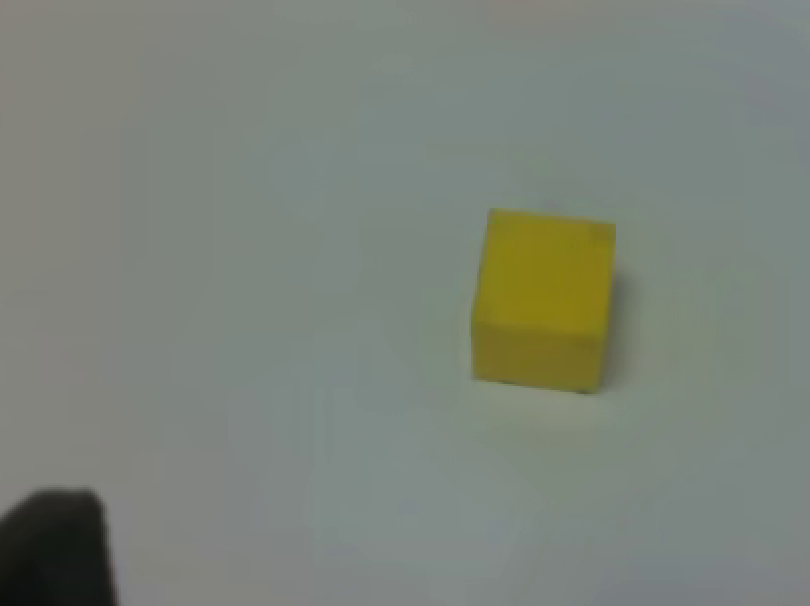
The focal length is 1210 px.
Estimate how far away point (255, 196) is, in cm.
43.2
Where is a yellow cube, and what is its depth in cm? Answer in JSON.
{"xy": [542, 304], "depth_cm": 36.0}
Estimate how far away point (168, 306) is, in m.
0.406
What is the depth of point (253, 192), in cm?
43.3
